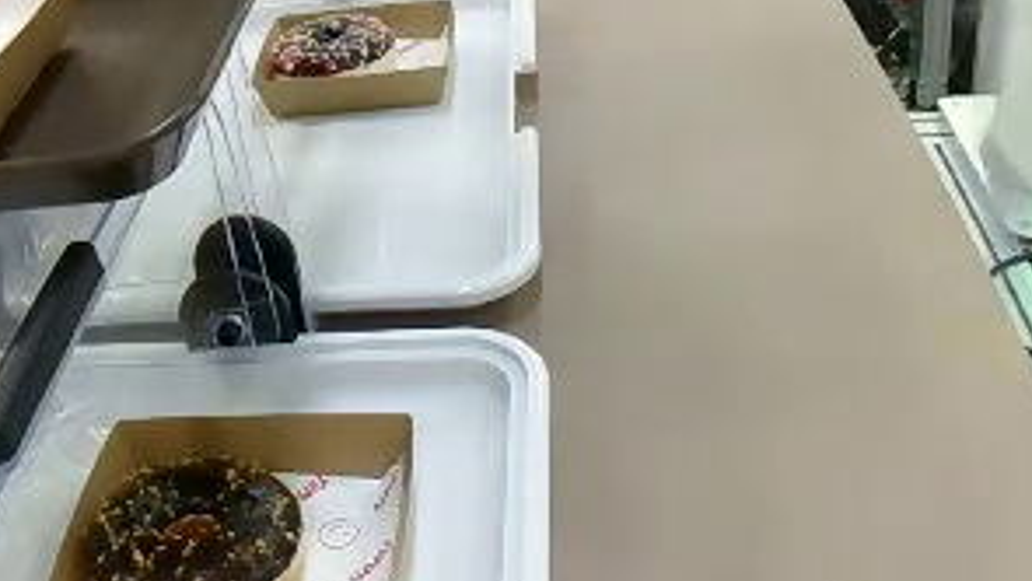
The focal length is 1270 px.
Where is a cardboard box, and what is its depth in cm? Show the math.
Pixel: (330, 446)
Opposite edges: (64, 540), (407, 540)
Apparent size = 407 - 64 = 343 px
Actual size ≈ 14.7 cm
Depth = focal length * actual size / apparent size = 1270 * 14.7 / 343 = 54.4 cm
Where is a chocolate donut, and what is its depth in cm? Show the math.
Pixel: (190, 537)
Opposite edges: (82, 546), (299, 546)
Apparent size = 299 - 82 = 217 px
Actual size ≈ 9.2 cm
Depth = focal length * actual size / apparent size = 1270 * 9.2 / 217 = 53.8 cm
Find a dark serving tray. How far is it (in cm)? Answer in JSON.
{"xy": [138, 64], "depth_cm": 47.1}
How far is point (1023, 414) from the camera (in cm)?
55.5
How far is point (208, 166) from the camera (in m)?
0.809
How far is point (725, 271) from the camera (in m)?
0.683
